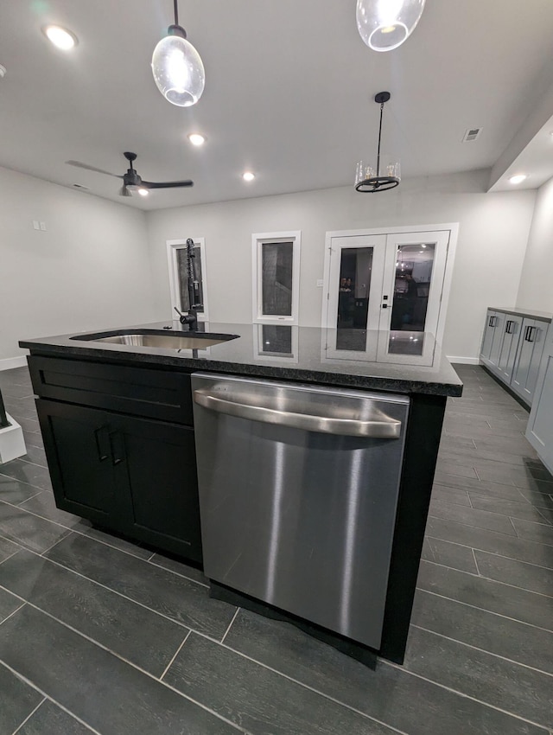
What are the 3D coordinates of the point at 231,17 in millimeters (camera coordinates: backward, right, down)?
(-1852, -285, -2194)

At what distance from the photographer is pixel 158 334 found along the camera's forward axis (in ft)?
5.85

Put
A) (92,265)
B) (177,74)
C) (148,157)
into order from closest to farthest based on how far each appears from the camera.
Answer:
(177,74), (148,157), (92,265)

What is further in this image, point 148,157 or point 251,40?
point 148,157

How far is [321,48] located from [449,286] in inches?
134

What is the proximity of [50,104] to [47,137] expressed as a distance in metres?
0.77

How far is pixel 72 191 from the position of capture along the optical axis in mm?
4867

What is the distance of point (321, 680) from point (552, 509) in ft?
5.12

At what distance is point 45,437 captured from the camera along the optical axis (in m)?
1.39

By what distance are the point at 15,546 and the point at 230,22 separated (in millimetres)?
3218

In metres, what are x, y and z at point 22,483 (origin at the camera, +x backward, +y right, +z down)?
(-1.83, -1.58, 0.72)

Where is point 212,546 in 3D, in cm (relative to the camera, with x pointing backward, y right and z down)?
(-109, -24, 66)

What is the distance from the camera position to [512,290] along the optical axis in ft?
14.0

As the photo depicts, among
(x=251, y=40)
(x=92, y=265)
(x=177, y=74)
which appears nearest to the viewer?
(x=177, y=74)

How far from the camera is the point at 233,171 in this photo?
4.12 metres

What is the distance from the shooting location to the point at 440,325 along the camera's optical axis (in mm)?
4570

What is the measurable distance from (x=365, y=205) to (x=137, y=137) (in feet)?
10.4

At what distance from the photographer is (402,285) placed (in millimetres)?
4609

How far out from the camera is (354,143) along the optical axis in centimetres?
336

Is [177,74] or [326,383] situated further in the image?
[177,74]

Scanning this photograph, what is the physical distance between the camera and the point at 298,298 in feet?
17.1

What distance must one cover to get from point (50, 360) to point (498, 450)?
113 inches

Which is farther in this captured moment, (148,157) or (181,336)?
(148,157)
